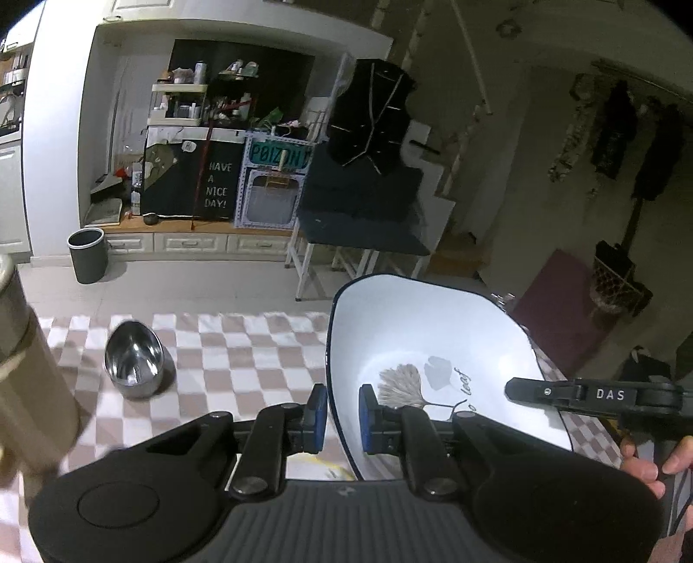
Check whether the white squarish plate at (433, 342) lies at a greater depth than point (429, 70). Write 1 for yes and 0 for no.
0
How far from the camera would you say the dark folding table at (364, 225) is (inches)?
approx. 76.6in
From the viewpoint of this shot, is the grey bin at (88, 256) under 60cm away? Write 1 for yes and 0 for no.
0
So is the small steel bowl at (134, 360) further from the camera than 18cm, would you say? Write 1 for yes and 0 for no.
1
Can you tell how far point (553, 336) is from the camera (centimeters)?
approx. 206.4cm
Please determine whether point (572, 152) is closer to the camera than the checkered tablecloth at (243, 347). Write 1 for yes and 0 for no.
0
